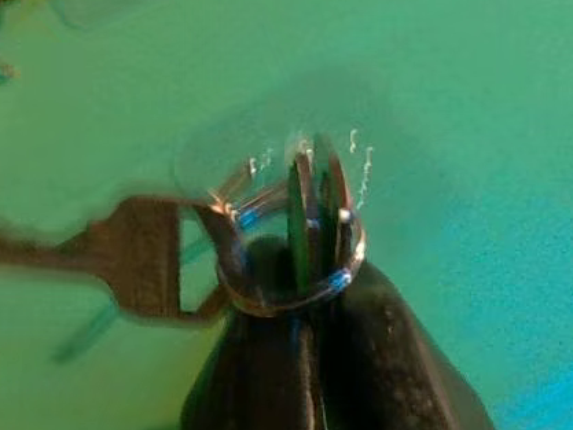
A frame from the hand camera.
quick check: point column 417, row 355 or point column 212, row 146 closer to cam?
point column 417, row 355
is the camera less than 2 in away from the key at pixel column 84, row 252
True or false?
False.
Let me know whether point column 204, row 78 is farther from the camera than 20 in. True or false?
False.
So which is further, point column 495, row 157 or point column 331, row 249?
point column 495, row 157
At what distance from the camera does point column 353, row 70 appear in inches? Number only.
6.0
How far off is point column 417, row 355 from the key at pixel column 84, row 252 in inches? Number only.
2.4
Camera distance of point column 46, row 98 in inches? Number only.
6.3
